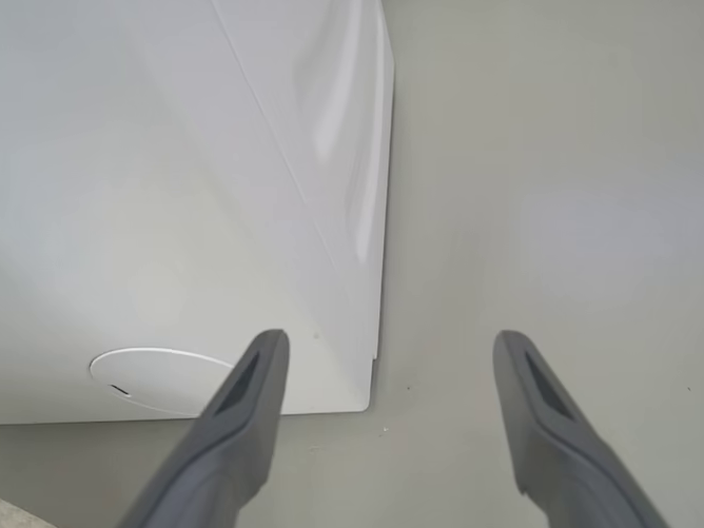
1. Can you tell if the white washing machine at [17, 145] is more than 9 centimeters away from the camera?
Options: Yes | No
Yes
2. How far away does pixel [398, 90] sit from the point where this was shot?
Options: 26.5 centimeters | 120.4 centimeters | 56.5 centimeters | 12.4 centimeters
56.5 centimeters
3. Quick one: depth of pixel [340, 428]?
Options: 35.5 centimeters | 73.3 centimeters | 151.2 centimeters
35.5 centimeters
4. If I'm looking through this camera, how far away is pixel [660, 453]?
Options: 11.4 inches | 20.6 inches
11.4 inches
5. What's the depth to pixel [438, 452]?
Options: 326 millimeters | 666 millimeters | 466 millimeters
326 millimeters
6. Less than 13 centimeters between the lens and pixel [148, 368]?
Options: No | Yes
No
